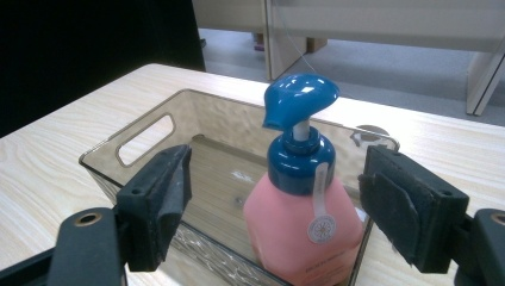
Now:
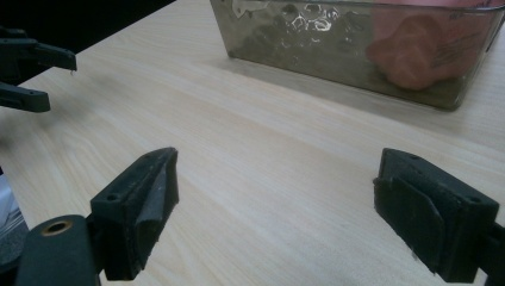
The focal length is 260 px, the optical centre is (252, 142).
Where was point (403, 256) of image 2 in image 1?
out of view
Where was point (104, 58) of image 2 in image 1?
out of view
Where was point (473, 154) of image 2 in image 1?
out of view
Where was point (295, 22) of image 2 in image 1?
hidden
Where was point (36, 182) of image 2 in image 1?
out of view
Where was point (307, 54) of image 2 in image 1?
[185, 245]
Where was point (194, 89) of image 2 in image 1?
hidden
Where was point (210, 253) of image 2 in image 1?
out of view
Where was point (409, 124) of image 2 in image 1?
out of view
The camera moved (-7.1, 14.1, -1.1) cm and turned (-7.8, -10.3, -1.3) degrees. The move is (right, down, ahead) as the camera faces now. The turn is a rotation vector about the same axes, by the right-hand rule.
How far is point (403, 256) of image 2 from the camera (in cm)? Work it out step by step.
In image 1: out of view, so can't triangulate
Estimated depth ~ 14.0 cm
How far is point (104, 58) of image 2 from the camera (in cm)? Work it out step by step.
In image 1: out of view, so can't triangulate
Estimated depth ~ 44.3 cm
